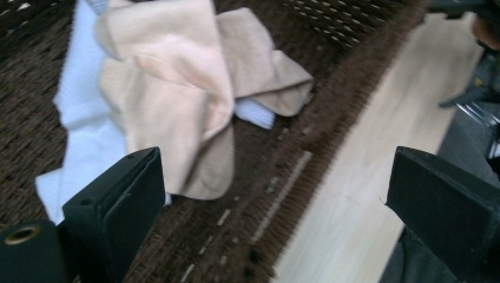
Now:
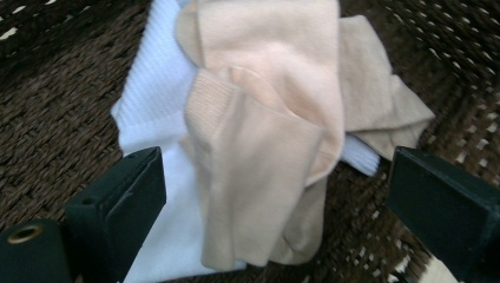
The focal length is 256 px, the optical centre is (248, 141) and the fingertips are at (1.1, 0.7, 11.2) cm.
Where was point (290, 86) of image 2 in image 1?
[186, 65]
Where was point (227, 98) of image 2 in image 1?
[126, 75]
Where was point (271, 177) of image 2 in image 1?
[173, 129]
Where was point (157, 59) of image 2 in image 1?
[83, 56]
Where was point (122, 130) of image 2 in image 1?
[62, 112]
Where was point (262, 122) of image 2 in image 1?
[159, 90]
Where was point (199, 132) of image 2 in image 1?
[110, 101]
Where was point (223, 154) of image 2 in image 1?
[129, 114]
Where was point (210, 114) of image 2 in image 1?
[116, 87]
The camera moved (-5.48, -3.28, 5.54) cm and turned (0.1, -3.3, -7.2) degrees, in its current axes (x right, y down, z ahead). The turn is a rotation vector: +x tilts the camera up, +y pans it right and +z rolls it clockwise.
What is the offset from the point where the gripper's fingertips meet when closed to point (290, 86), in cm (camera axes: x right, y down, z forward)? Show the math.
Same point in image 1: (186, 65)
Lens distortion: small
With the camera's turn undone = (186, 65) rotated by (-0.1, 3.3, 7.2) degrees = (211, 60)
Shift in x = 211 − 290 = -79 px
Pixels from centre = 211 − 248 = -37 px
Depth = (focal length × move right − pixels from centre × move ahead) ÷ shift = (256 × (-5.48) − (-37) × 5.54) ÷ (-79) = (-1402.88 − (-204.98)) ÷ (-79) = -1197.9 ÷ (-79) = 15.2 cm
Right of the camera = (x − centre x) × depth ÷ focal length = (290 − 248) × 15.2 ÷ 256 = 2.5 cm
Down from the camera = (y − centre y) × depth ÷ focal length = (86 − 141) × 15.2 ÷ 256 = -3.3 cm
Offset = (right, down, depth) − fingertips = (2.5, -3.3, 15.2) − (1.1, 0.7, 11.2) = (1.4, -4.0, 4.0) cm
Between the fingers? no
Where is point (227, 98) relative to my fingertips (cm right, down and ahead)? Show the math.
Same point in image 1: (126, 75)
Lens distortion: small
With the camera's turn undone = (126, 75) rotated by (-0.1, 3.3, 7.2) degrees = (153, 64)
Shift in x = 153 − 227 = -74 px
Pixels from centre = 153 − 248 = -95 px
Depth = (focal length × move right − pixels from centre × move ahead) ÷ shift = (256 × (-5.48) − (-95) × 5.54) ÷ (-74) = (-1402.88 − (-526.3)) ÷ (-74) = -876.58 ÷ (-74) = 11.8 cm
Right of the camera = (x − centre x) × depth ÷ focal length = (227 − 248) × 11.8 ÷ 256 = -1.0 cm
Down from the camera = (y − centre y) × depth ÷ focal length = (98 − 141) × 11.8 ÷ 256 = -2.0 cm
Offset = (right, down, depth) − fingertips = (-1.0, -2.0, 11.8) − (1.1, 0.7, 11.2) = (-2.1, -2.7, 0.6) cm
Between the fingers? no
